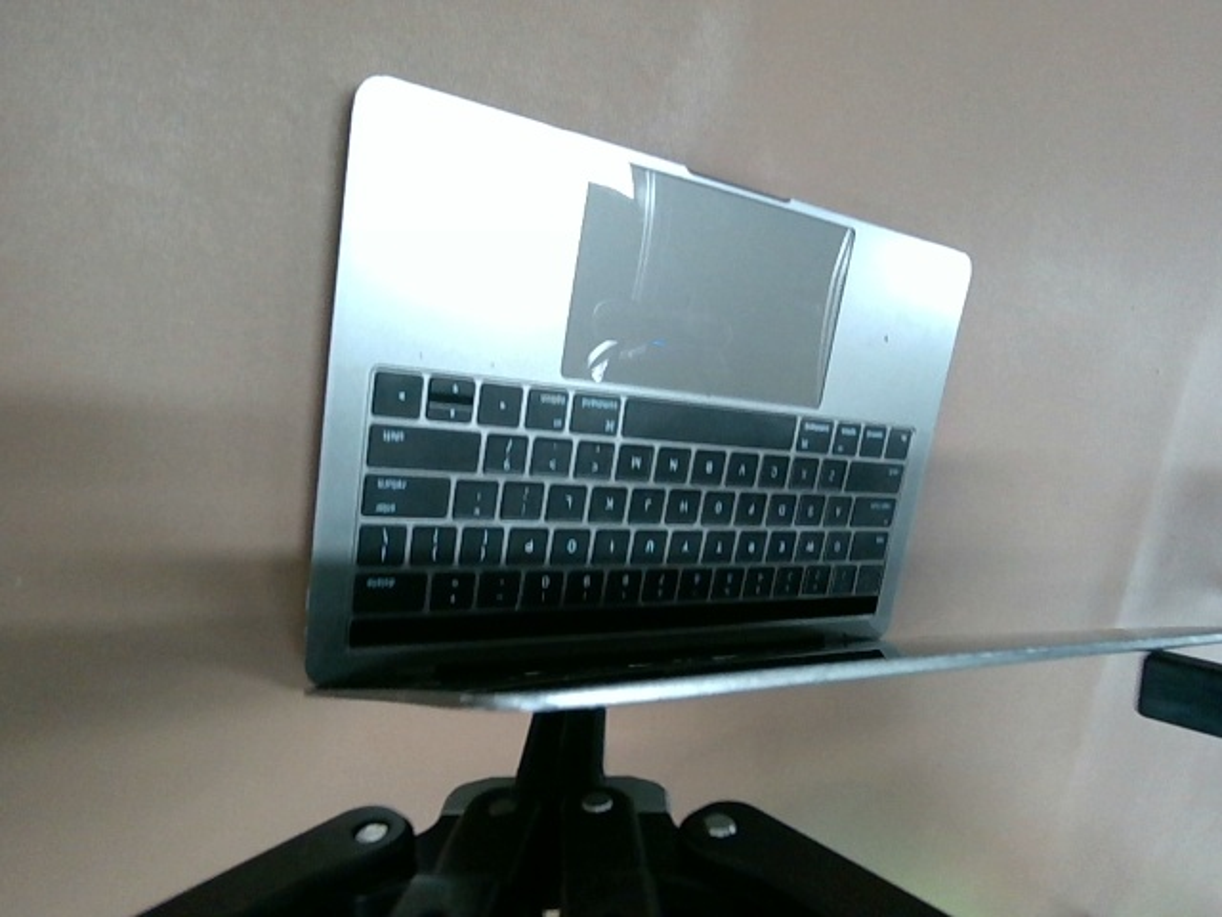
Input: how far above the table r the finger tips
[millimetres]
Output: 140
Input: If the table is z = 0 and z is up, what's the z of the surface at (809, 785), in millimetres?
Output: 0
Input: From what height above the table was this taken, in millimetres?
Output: 271
